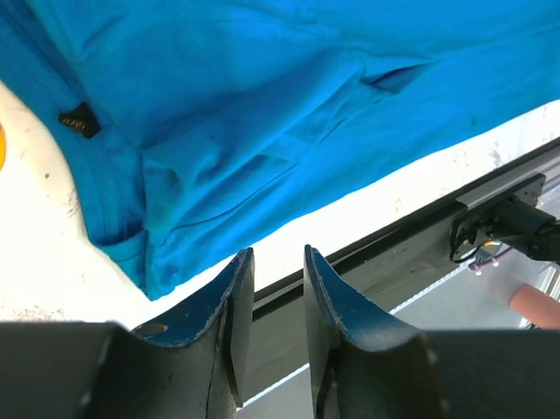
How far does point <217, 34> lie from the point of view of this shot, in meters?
0.222 meters
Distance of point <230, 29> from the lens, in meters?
0.225 meters
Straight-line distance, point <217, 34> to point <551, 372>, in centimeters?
23.2 centimeters
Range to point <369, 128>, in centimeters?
32.6 centimeters
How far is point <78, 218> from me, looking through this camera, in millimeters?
236 millimeters
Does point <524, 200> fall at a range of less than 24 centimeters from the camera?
No
